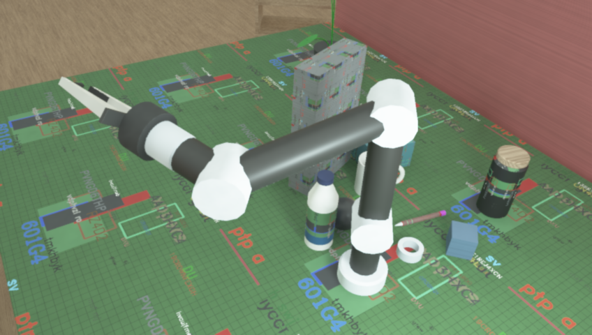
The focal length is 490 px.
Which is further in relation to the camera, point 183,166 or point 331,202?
point 331,202

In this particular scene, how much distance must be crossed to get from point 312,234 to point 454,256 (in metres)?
0.281

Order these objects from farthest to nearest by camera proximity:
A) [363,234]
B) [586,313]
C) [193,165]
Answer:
[586,313]
[363,234]
[193,165]

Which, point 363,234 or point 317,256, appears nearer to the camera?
point 363,234

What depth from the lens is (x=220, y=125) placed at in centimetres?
125.3

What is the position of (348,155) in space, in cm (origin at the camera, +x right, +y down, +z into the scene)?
(12.3, -2.7, 114.8)

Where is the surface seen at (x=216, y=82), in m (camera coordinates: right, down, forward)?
(-0.233, -0.249, 1.427)

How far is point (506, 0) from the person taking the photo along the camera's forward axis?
122.1cm

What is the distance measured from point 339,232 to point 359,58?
354 millimetres

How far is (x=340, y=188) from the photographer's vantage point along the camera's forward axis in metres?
1.082

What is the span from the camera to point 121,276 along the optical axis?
0.868 m

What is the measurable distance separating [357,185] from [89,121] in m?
0.705

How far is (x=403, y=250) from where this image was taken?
0.923 meters

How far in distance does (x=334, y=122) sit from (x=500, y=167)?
1.587ft

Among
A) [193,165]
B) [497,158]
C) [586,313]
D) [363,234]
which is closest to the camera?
[193,165]

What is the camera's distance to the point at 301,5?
2.145 metres

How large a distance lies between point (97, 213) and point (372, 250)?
565 mm

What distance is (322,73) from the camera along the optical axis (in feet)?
2.890

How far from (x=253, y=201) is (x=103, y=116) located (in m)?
0.479

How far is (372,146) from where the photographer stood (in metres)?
0.690

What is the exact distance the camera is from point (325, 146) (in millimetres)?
618

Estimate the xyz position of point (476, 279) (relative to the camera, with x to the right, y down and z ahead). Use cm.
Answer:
(33.5, 20.8, 90.0)

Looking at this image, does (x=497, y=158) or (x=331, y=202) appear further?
(x=497, y=158)
